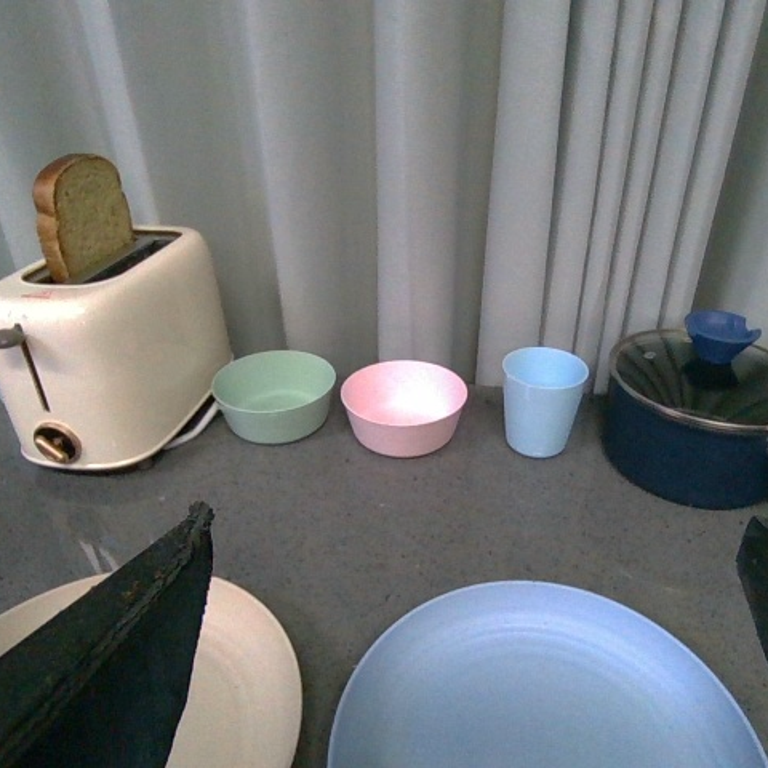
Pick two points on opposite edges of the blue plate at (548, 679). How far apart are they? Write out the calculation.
Real size ≈ 20.6 cm
Opposite edges: (352, 674), (714, 674)
Size in pixels = 714 - 352 = 362 px
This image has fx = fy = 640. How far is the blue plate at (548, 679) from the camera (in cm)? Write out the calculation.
Distance from the camera = focal length · real size / size in pixels = 640 · 20.6 / 362 = 36.4 cm
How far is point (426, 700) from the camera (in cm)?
36.7
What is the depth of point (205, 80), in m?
0.597
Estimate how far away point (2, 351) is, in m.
0.481
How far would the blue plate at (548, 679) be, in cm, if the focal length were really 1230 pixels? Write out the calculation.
Distance from the camera = focal length · real size / size in pixels = 1230 · 20.6 / 362 = 70.0 cm
